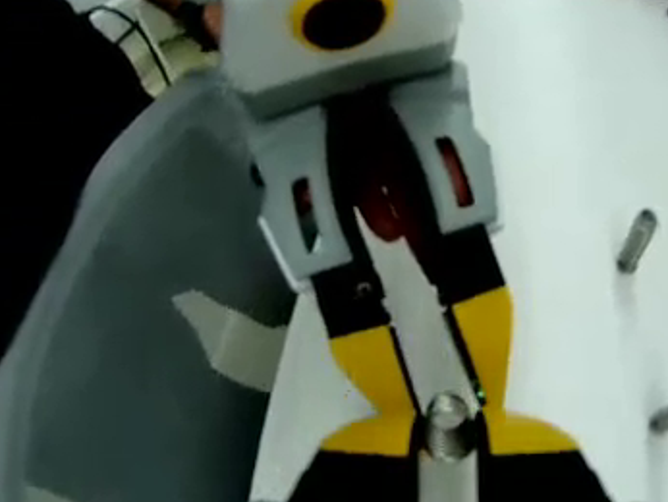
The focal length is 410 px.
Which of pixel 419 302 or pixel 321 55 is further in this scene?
pixel 419 302

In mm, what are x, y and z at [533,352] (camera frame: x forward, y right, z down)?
(223, 120, 65)

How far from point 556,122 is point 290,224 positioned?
1.002 feet

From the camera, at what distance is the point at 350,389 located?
0.829ft

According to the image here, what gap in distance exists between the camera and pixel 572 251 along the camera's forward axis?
0.816 feet

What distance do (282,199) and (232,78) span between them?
0.044 m

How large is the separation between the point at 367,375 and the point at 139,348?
224 millimetres

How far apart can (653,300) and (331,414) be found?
0.745ft

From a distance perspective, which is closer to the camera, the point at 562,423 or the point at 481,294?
the point at 481,294

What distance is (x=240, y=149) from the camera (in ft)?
1.038

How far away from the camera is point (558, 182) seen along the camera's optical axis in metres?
0.284

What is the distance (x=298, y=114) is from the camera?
0.458 ft

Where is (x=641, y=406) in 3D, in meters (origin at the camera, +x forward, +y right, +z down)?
(0.177, 0.173, 0.099)

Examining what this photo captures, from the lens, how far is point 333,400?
0.253 meters

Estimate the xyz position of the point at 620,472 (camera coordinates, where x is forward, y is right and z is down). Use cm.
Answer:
(16.3, 15.0, 13.3)

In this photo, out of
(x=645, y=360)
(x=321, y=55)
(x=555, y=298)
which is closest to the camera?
(x=321, y=55)

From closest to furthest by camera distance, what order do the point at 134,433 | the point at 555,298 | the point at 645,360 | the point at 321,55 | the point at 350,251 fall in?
the point at 321,55
the point at 350,251
the point at 645,360
the point at 555,298
the point at 134,433

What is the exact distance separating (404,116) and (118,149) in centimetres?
21.8

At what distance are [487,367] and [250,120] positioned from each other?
0.389 feet

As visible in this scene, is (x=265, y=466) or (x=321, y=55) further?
(x=265, y=466)

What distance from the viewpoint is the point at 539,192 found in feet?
0.935

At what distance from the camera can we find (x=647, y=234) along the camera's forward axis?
0.186m

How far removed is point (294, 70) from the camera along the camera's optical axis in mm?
111
